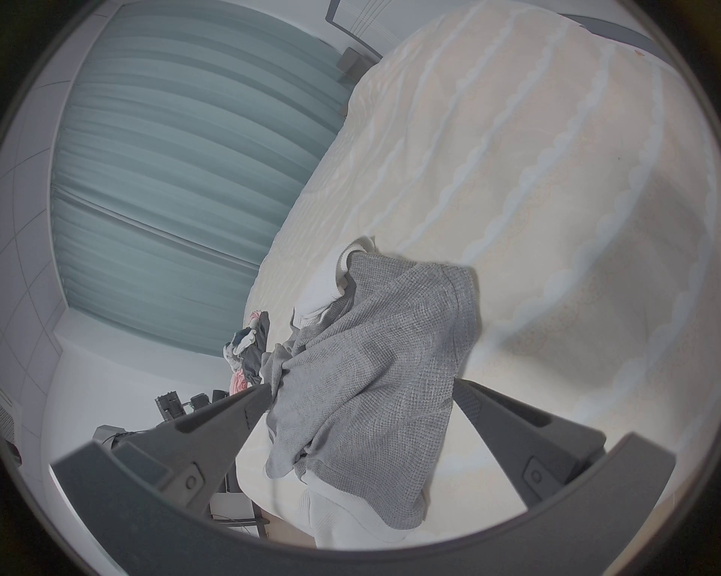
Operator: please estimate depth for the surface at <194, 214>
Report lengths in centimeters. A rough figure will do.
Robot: about 113 centimeters
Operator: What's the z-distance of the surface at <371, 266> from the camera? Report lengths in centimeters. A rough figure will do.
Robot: about 23 centimeters
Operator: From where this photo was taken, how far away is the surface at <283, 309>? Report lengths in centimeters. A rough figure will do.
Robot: about 59 centimeters
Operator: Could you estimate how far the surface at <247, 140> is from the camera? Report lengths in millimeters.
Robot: about 973 millimeters
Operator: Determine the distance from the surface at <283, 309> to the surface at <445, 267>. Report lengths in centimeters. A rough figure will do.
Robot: about 53 centimeters
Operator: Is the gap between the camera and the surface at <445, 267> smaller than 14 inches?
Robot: yes
